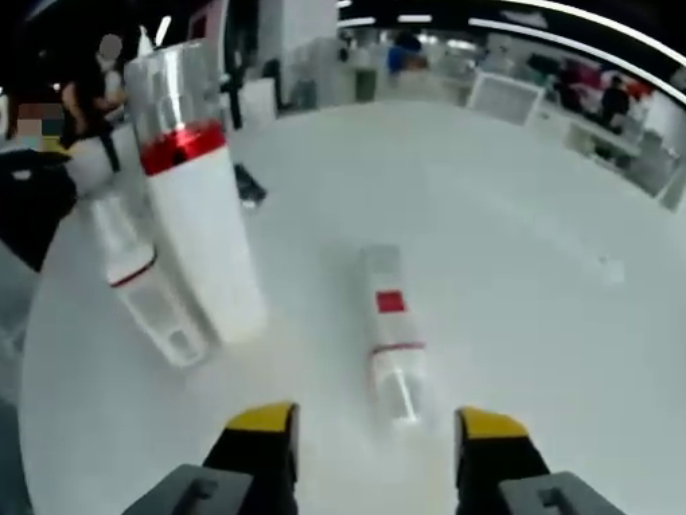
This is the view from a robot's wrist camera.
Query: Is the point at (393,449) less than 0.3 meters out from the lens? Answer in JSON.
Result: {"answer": true}
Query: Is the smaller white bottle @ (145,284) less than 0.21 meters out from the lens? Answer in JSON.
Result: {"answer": true}
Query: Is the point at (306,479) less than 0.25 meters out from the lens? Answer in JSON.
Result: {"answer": true}
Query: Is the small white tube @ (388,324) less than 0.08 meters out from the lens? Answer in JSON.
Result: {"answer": false}
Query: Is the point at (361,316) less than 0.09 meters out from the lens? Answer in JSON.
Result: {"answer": false}
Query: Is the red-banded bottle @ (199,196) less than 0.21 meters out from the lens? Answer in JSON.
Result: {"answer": true}
